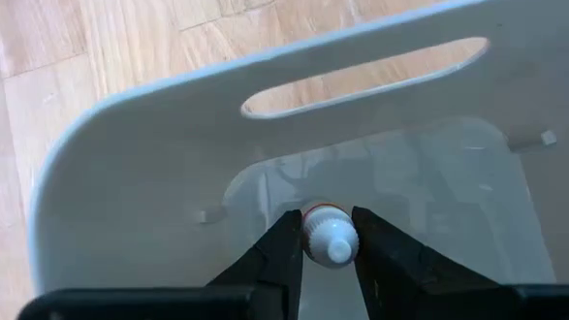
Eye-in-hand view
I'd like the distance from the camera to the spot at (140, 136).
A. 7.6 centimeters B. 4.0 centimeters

A

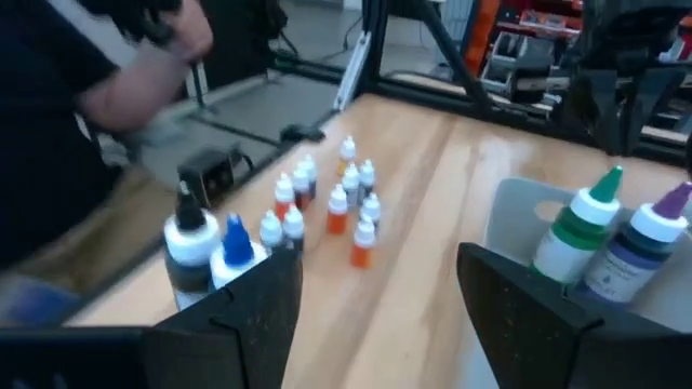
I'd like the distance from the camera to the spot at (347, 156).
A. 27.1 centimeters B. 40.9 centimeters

B

